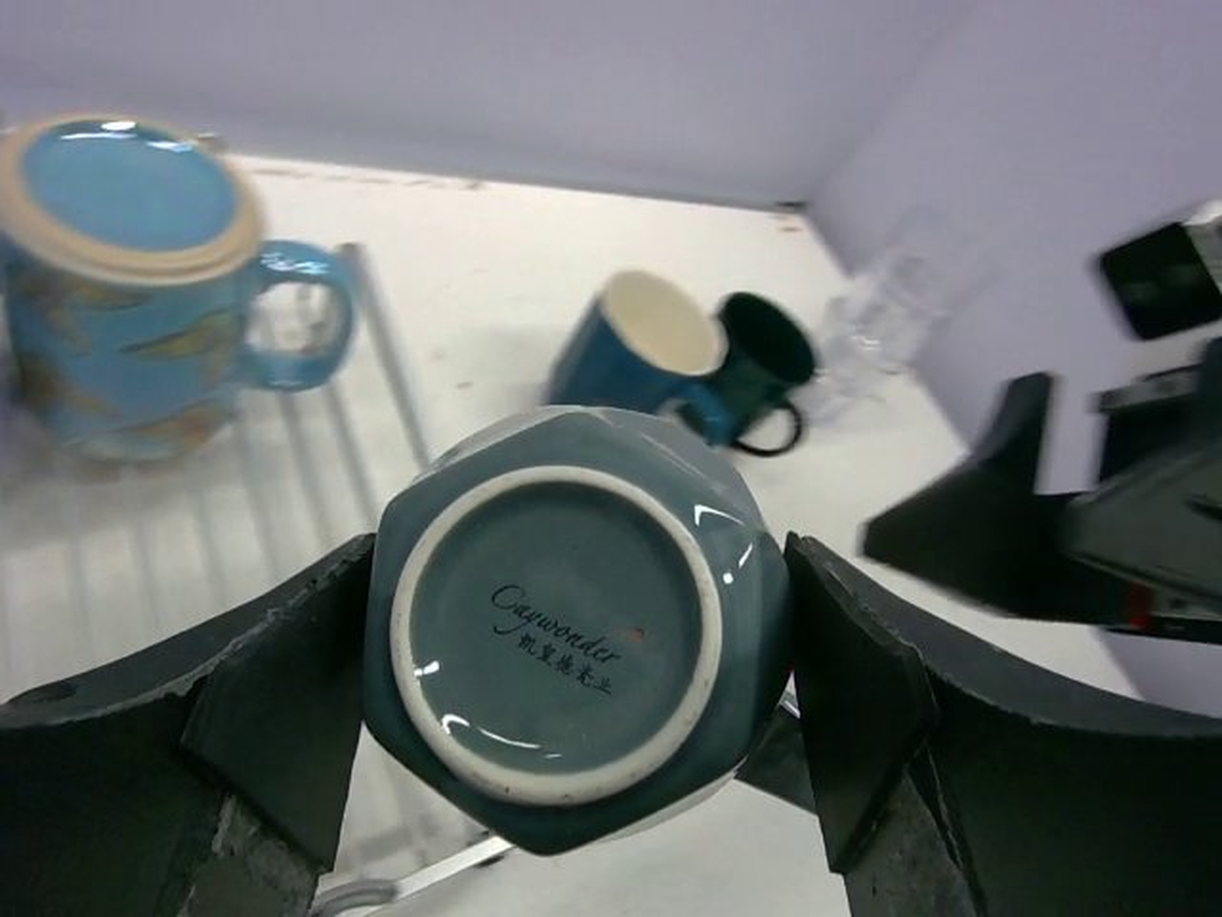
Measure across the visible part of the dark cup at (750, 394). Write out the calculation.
Actual size ≈ 11.0 cm
Opposite edges: (729, 445), (786, 314)
Size in the image = √((786 − 729)² + (445 − 314)²) = 143 px
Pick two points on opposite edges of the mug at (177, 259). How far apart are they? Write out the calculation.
Actual size ≈ 13.0 cm
Opposite edges: (177, 132), (177, 453)
Size in the image = 453 − 132 = 321 px
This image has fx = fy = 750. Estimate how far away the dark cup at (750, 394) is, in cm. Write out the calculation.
Distance from the camera = focal length × actual size ÷ size in the image = 750 × 11.0 ÷ 143 = 57.7 cm
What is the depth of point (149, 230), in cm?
24.7
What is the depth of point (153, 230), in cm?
24.8
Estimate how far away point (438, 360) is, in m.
0.49
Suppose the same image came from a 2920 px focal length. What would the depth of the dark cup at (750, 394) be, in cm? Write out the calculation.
Distance from the camera = focal length × actual size ÷ size in the image = 2920 × 11.0 ÷ 143 = 224.6 cm
